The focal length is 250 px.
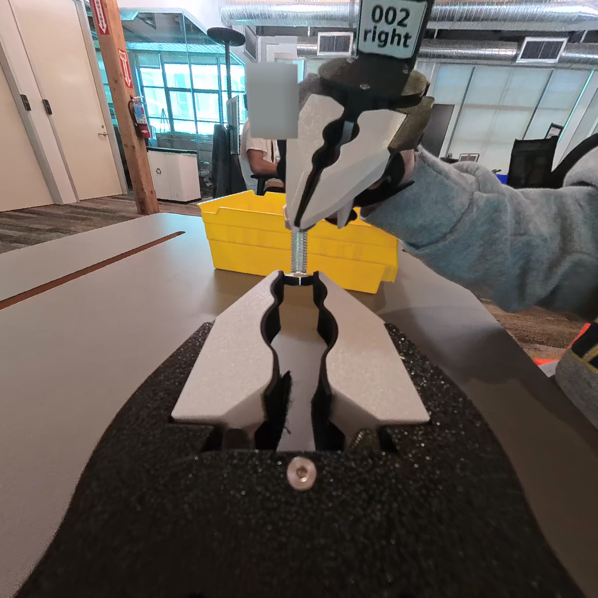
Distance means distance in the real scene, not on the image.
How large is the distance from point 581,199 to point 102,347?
0.46 m

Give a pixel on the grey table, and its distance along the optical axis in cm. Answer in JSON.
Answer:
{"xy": [97, 323], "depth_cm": 26.9}

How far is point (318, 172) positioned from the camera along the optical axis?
123 millimetres

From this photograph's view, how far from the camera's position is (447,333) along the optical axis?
30.5 cm

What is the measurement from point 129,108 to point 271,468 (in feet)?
12.84

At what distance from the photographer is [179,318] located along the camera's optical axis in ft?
0.95

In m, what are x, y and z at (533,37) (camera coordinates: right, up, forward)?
(3.888, 4.343, 4.168)

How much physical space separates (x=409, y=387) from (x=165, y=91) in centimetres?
653.1

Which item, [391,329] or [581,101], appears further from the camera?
[581,101]

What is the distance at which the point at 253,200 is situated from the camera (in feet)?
1.74

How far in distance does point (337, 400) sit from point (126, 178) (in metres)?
5.89

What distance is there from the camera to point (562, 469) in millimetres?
172

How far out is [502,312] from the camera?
174.4 centimetres

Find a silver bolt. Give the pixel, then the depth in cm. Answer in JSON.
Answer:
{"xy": [298, 252], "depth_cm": 13.5}

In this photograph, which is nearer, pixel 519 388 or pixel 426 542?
pixel 426 542

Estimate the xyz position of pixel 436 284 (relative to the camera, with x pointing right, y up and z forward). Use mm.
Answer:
(236, 25, 431)

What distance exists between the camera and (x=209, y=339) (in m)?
0.09

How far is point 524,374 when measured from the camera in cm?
25.2

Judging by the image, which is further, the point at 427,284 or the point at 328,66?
the point at 427,284
